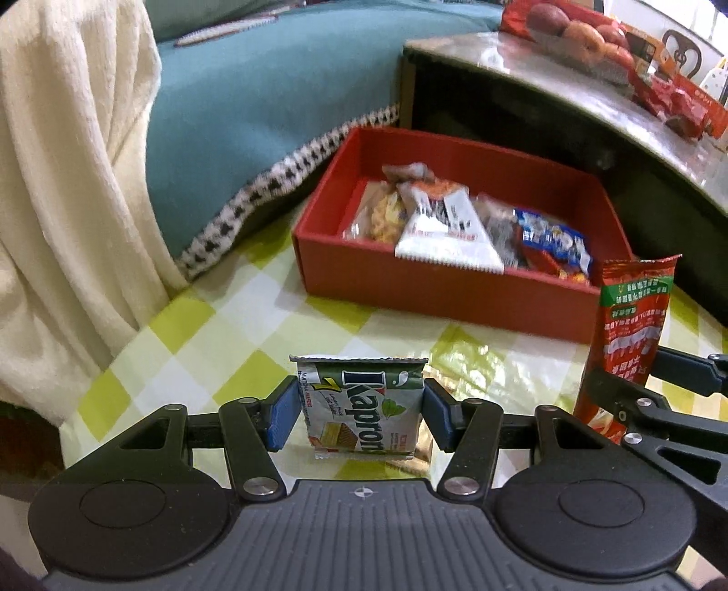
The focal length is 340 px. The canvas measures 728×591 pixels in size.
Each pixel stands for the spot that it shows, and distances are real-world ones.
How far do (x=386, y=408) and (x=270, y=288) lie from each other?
0.191 m

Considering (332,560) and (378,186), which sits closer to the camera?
(332,560)

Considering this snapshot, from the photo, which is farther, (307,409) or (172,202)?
(172,202)

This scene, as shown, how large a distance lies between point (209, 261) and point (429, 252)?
0.575ft

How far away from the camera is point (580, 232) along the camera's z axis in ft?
1.072

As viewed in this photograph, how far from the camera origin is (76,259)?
0.187 metres

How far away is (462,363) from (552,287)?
0.092 m

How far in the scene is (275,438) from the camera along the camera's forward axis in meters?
0.104

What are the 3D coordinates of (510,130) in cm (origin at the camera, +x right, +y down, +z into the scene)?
(17.8, -21.2, 34.2)

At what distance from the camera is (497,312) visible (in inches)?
10.07

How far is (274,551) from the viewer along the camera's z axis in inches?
1.69

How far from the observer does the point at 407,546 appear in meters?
0.045

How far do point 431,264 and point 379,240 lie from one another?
0.087 meters

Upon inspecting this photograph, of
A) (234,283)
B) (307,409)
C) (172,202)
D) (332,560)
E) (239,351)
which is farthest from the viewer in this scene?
(234,283)

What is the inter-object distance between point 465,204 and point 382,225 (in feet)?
0.258

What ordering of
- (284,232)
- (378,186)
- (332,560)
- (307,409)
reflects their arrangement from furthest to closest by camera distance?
1. (378,186)
2. (284,232)
3. (307,409)
4. (332,560)

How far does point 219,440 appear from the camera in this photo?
0.091 metres

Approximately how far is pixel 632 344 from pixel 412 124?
1.363 feet

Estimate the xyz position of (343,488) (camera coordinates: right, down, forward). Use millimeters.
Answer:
(-4, 36, 61)

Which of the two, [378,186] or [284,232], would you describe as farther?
[378,186]

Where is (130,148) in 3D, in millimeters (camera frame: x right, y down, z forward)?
(-183, -125, 201)

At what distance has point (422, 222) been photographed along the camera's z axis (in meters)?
0.235

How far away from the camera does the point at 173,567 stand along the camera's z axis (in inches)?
1.37
